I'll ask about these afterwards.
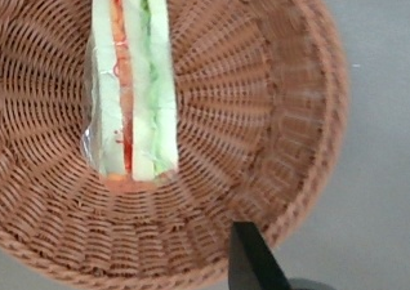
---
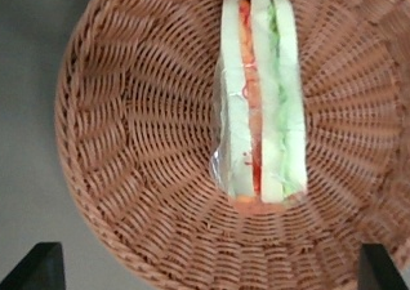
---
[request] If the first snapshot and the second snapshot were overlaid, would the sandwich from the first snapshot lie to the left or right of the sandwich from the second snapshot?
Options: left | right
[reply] left
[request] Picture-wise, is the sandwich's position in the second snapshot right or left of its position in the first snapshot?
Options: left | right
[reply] right
